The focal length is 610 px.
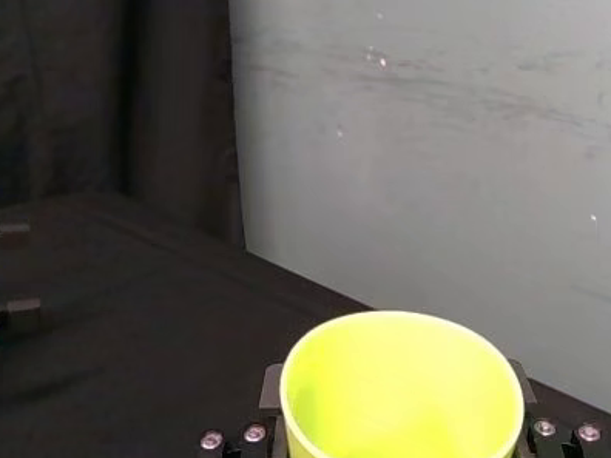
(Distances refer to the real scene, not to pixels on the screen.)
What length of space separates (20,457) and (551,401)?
35.6 cm

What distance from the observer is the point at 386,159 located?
853 mm

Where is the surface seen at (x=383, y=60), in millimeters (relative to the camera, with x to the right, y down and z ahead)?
(105, -224, 815)

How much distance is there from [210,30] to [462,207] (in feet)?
1.438

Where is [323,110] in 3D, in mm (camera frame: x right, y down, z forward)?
(28, -179, 927)

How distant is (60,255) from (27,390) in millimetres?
257

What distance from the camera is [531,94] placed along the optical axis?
0.663m

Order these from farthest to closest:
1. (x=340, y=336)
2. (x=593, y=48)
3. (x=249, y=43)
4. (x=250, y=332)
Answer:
(x=249, y=43) → (x=593, y=48) → (x=250, y=332) → (x=340, y=336)

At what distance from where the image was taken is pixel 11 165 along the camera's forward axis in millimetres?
831

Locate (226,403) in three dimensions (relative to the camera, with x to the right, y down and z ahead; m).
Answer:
(-0.056, 0.125, 0.434)

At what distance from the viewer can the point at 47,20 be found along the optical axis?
0.804 metres

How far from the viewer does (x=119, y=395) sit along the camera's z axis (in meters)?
0.447

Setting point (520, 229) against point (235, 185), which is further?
point (235, 185)

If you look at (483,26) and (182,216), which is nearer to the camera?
(483,26)

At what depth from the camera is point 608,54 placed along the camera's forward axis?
1.935 feet

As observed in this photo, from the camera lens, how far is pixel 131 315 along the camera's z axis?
559mm

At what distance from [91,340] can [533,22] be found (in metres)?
0.542

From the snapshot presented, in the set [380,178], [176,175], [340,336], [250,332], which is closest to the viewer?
[340,336]

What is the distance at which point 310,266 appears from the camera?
104.8 centimetres

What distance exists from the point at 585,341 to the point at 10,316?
1.952ft

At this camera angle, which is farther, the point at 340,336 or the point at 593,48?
the point at 593,48

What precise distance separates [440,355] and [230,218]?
0.831 meters

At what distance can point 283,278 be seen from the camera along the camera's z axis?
2.041 feet
